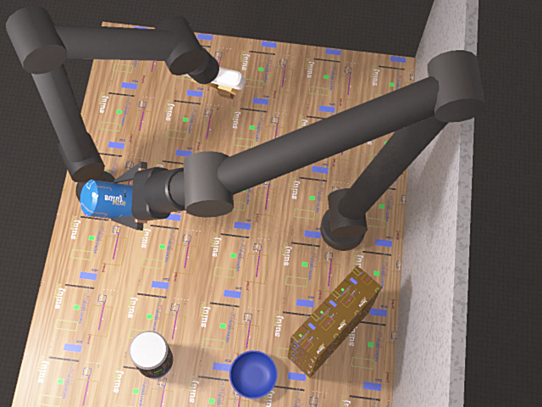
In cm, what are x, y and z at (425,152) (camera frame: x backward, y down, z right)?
(-158.8, -10.0, 30.0)

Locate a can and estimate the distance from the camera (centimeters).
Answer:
(151, 354), 154.2 centimeters

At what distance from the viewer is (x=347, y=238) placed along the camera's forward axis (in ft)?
5.617

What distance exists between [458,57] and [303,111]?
0.713 m

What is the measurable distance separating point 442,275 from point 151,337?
592 millimetres

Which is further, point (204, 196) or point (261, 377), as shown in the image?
point (261, 377)

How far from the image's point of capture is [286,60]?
1908 mm

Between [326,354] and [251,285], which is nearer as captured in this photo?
[326,354]

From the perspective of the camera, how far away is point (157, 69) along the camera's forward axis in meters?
1.895

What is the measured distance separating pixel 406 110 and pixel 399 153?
0.178 metres

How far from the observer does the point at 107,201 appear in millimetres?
1471

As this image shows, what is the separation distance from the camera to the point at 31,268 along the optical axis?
2.450m

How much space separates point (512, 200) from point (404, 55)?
0.605m

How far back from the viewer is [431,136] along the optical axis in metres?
1.283

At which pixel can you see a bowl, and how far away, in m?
(253, 374), 1.637 m

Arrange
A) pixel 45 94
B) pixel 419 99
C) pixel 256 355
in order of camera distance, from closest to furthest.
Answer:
1. pixel 419 99
2. pixel 45 94
3. pixel 256 355

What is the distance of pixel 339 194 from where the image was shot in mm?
1641

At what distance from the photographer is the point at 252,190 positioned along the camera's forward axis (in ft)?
5.863

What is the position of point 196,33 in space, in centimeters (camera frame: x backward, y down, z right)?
(-193.1, -40.1, -17.7)
